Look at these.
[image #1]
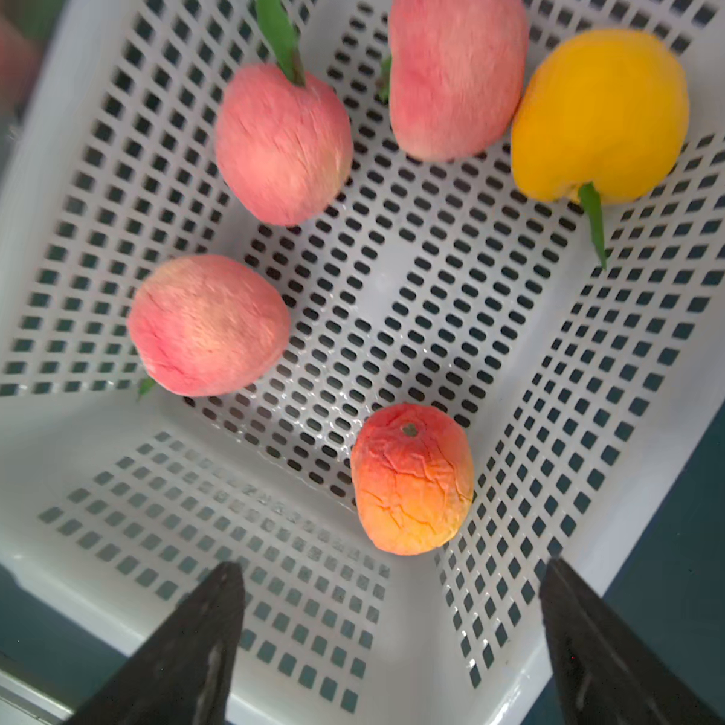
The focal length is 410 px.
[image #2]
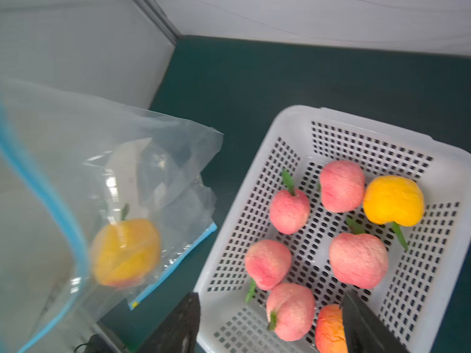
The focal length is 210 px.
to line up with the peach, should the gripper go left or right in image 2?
Right
